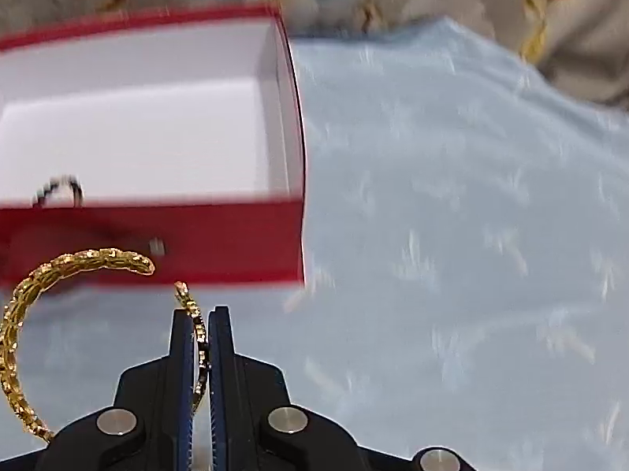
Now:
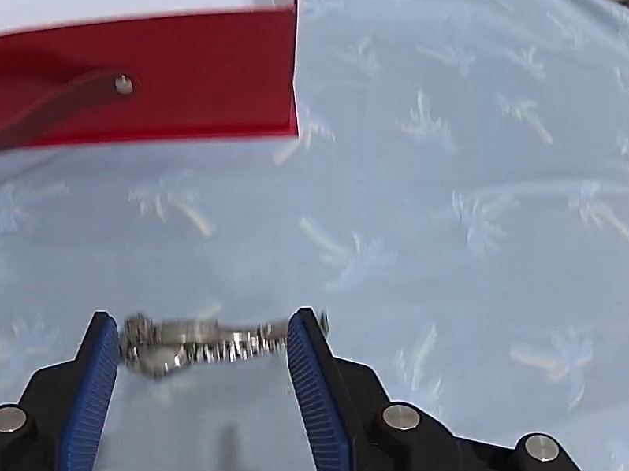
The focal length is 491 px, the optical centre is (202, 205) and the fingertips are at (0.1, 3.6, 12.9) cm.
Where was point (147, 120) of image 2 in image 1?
[176, 269]
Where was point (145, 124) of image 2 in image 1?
[174, 271]
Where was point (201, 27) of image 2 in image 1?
[225, 211]
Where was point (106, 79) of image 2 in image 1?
[142, 241]
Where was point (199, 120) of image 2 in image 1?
[220, 271]
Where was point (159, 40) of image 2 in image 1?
[189, 218]
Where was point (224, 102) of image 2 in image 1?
[242, 260]
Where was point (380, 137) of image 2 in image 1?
[374, 280]
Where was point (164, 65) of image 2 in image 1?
[193, 235]
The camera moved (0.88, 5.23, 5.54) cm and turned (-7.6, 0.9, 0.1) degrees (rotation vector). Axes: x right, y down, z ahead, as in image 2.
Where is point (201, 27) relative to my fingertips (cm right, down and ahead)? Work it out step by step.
Match in image 1: (225, 211)
Lens distortion: too large to triangulate
Depth by eye ~ 23.5 cm
Right of the camera ~ -0.1 cm
Down from the camera ~ -9.0 cm
From the fingertips = (right, down, depth) - fingertips = (-0.1, -9.0, 23.5) - (0.1, 3.6, 12.9) = (-0.2, -12.6, 10.6) cm
Between the fingers? no
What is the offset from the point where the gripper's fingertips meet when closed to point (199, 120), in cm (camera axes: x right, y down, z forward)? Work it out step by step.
Match in image 1: (220, 271)
Lens distortion: small
Corrected for the turn = (220, 271) rotated by (7.6, -0.9, -0.1) degrees = (212, 205)
Parallax in y = 205 - 120 = 85 px
Pixels from centre = 205 - 205 = 0 px
Depth = (focal length * move down - pixels from centre * move ahead) / parallax = (491 * 5.23 - 0 * 5.54) / 85 = (2567.93 - 0) / 85 = 2567.93 / 85 = 30.2 cm
Right of the camera = (x - centre x) * depth / focal length = (199 - 202) * 30.2 / 491 = -0.2 cm
Down from the camera = (y - centre y) * depth / focal length = (120 - 205) * 30.2 / 491 = -5.2 cm
From the fingertips = (right, down, depth) - fingertips = (-0.2, -5.2, 30.2) - (0.1, 3.6, 12.9) = (-0.3, -8.8, 17.3) cm
Between the fingers? no
